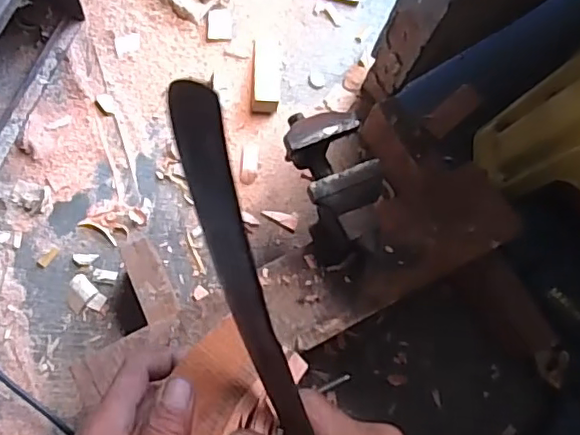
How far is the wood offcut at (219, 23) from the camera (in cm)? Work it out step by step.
Edges: (220, 8), (220, 42)
Physical size ≈ 4.2 cm
Size in pixels = 42 - 8 = 34 px
Focal length ≈ 580 px
Depth = focal length × physical size / size in pixels = 580 × 4.2 / 34 = 71.6 cm
